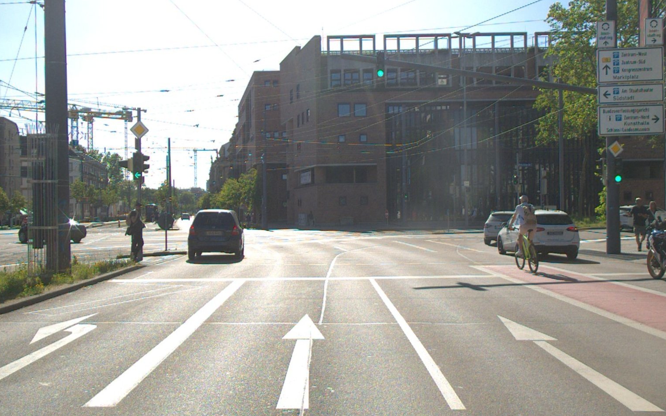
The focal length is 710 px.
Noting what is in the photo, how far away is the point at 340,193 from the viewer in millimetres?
78904

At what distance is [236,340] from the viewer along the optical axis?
27.3ft

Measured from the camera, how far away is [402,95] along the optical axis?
7869cm

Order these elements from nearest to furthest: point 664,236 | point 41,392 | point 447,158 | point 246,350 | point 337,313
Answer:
point 41,392, point 246,350, point 337,313, point 664,236, point 447,158

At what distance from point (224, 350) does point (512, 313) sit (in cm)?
472

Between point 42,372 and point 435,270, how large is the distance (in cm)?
1236

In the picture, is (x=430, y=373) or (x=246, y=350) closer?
(x=430, y=373)

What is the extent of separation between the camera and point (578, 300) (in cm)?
1177

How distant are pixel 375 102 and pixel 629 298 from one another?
68000 millimetres

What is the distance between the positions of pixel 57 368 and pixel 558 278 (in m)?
11.4

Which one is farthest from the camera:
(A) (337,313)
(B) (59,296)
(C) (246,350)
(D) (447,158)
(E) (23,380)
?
(D) (447,158)

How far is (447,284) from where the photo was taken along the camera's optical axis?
14.4 metres

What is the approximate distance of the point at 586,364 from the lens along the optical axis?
279 inches

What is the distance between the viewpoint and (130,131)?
22237 mm

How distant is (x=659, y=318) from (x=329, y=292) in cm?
574

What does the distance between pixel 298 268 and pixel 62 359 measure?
11365mm

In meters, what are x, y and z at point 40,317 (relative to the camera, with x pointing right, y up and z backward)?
(-4.17, -1.49, -10.21)

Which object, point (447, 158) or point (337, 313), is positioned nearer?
point (337, 313)

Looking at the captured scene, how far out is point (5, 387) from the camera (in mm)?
6225

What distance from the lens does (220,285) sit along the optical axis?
14.3 meters

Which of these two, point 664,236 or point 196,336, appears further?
point 664,236

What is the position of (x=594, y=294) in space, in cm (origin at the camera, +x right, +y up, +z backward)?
(468, -148, -1257)

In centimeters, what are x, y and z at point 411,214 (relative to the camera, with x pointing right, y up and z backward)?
(863, -67, -7773)
